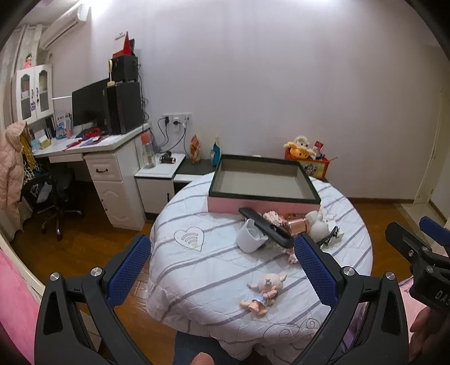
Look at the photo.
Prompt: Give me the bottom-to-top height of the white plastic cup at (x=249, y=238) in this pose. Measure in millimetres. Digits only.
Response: 46

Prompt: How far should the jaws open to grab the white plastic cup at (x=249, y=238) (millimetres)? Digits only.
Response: 54

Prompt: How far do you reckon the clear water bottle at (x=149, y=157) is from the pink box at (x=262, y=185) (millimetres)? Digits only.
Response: 965

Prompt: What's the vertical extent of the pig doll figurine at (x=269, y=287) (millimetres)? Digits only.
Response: 51

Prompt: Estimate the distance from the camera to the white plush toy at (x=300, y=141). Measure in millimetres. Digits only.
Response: 1132

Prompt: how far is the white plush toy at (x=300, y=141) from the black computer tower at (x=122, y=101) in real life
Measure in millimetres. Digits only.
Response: 1290

